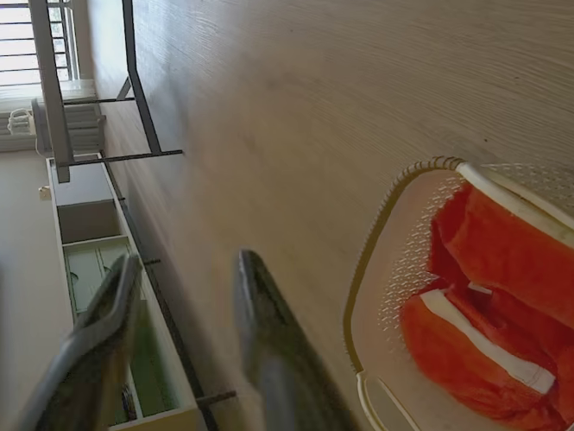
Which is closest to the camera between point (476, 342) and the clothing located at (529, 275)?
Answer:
clothing located at (529, 275)
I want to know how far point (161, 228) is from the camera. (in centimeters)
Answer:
202.0
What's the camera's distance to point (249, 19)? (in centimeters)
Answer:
94.2
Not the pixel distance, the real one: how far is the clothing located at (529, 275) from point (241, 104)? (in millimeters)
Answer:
775
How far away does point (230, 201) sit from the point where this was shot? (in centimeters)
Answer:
122.2
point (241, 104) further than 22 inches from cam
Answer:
yes
